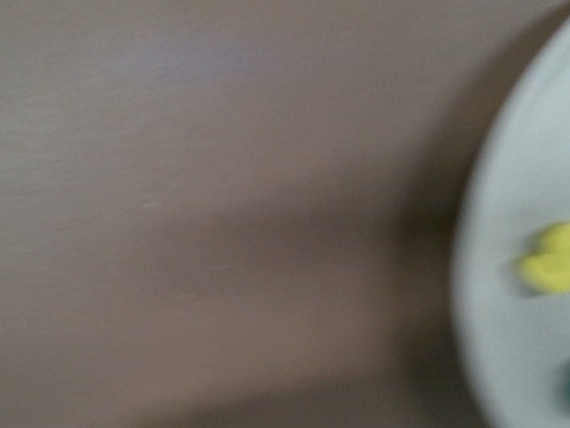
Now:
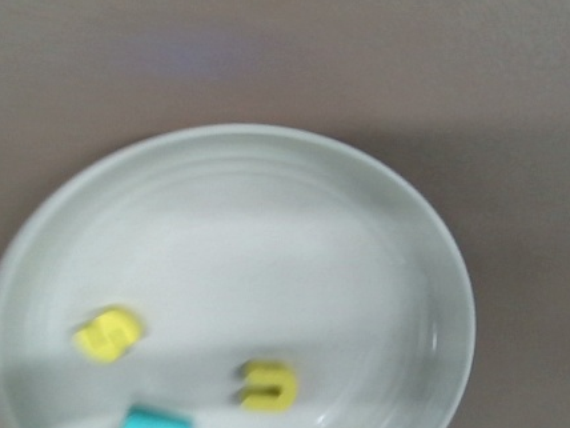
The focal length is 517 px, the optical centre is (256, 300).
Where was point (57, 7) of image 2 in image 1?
out of view
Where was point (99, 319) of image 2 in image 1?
[549, 240]
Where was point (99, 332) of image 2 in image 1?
[554, 255]
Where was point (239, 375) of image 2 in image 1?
out of view
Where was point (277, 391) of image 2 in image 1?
out of view
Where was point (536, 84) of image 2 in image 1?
out of view
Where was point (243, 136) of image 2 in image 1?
out of view
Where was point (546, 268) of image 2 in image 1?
out of view
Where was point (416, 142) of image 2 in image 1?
out of view
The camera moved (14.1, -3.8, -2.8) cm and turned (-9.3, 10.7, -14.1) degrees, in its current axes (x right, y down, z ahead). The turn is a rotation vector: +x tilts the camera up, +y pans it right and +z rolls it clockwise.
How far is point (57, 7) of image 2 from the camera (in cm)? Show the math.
In image 1: out of view, so can't triangulate
Depth ≈ 17.7 cm
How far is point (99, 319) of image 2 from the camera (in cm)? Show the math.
In image 1: (549, 240)
Lens distortion: small
With the camera's turn undone = (549, 240) rotated by (9.3, -10.7, 14.1) degrees = (453, 220)
Disparity in x = 453 - 99 = 354 px
Pixels from centre = 453 - 256 = 197 px
Depth = (focal length × move right - pixels from centre × move ahead) / disparity = (517 × 14.1 - 197 × (-2.8)) / 354 = (7289.7 - (-551.6)) / 354 = 7841.3 / 354 = 22.2 cm
